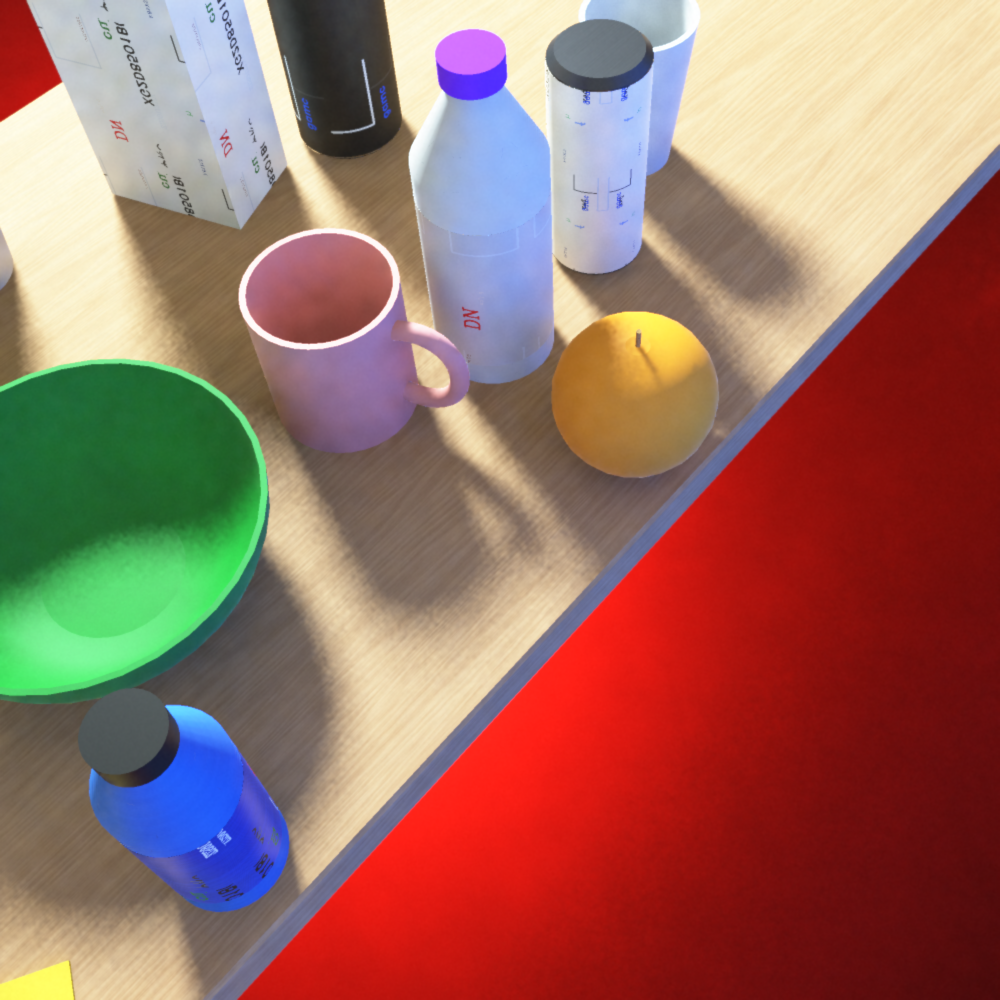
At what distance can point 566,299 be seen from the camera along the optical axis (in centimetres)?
65.8

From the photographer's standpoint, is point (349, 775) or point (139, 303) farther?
point (139, 303)

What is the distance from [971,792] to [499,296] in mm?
877

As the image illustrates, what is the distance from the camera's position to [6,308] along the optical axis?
0.68 meters

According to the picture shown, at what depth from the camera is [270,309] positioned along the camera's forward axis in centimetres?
59.5

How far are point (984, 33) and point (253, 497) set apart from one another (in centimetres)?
56.8

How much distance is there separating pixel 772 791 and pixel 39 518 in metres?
0.85

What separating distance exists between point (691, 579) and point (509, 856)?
0.38 m

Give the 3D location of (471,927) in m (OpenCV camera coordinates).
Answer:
(-0.028, 0.419, 1.142)

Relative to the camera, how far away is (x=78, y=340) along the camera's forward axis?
0.66 metres

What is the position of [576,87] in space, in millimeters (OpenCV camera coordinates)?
(37, -197, 557)

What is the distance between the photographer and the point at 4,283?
686 millimetres

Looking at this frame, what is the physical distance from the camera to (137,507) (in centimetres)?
59.2

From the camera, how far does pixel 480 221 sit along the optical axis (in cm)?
52.8

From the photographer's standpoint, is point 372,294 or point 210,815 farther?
point 372,294

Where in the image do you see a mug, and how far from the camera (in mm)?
[353,370], 557 mm

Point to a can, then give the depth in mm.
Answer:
(598, 142), 581 mm

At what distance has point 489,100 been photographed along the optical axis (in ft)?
1.64

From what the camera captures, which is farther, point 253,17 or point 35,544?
point 253,17
